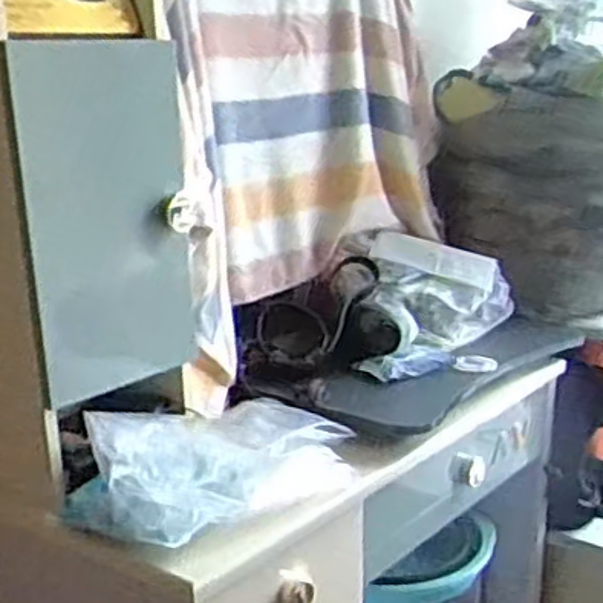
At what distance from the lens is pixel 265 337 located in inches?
59.49

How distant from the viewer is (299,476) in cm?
116.9

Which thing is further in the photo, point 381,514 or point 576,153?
point 576,153

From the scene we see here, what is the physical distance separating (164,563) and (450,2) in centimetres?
167.9

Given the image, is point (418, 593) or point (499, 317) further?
point (499, 317)

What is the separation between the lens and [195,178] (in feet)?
4.160

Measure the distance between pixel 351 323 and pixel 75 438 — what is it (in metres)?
0.530

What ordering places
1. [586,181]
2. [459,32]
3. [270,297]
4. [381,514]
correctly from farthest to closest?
1. [459,32]
2. [586,181]
3. [270,297]
4. [381,514]

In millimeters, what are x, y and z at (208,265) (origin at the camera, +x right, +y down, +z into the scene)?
(-132, -51, 1353)

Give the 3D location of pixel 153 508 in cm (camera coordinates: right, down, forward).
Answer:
(-16.3, 23.0, 102.9)

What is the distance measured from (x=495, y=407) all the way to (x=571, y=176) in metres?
0.571

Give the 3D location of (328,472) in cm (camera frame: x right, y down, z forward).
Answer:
(3.5, 22.1, 118.9)

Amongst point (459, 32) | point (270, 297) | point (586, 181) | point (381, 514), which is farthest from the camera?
point (459, 32)

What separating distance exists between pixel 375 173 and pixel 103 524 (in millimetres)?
864

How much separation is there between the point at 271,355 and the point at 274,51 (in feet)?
1.568

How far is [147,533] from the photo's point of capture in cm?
101.7

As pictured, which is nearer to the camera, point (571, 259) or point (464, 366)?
point (464, 366)

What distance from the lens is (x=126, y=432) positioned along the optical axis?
46.51 inches

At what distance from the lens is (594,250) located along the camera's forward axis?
180.6cm

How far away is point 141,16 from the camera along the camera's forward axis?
3.822 ft

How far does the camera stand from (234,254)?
150.6 centimetres

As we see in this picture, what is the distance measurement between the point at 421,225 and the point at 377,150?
16.8cm

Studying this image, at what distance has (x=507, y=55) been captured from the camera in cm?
178.2
